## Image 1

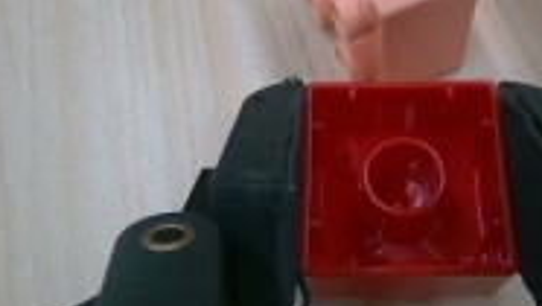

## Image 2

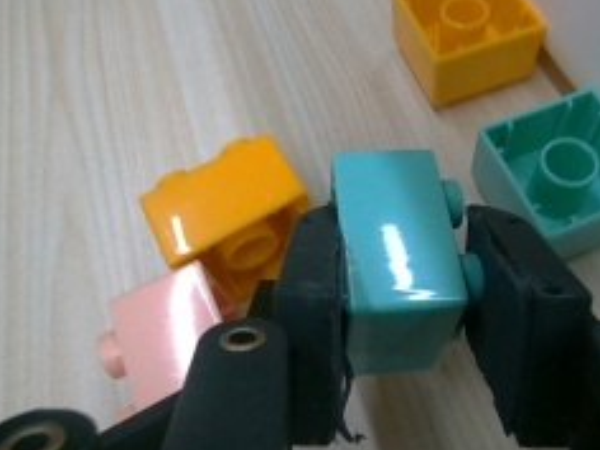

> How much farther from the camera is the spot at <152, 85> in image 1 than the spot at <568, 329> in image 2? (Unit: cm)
7.0 centimetres
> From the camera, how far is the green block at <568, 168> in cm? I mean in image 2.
12.4 centimetres
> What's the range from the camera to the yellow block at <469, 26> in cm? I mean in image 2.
14.3 centimetres
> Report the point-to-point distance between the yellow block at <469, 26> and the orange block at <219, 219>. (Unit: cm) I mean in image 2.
8.5 centimetres
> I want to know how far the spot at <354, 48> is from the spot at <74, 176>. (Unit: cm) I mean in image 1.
6.4 centimetres
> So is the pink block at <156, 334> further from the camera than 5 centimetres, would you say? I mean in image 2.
yes
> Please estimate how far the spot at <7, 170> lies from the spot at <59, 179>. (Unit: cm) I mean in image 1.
1.2 centimetres
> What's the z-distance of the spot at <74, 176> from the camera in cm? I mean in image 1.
13.4 centimetres
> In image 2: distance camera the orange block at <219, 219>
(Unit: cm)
11.6 centimetres
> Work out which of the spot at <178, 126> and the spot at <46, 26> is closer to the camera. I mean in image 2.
the spot at <178, 126>
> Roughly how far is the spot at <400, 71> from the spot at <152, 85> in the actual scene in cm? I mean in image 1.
5.6 centimetres
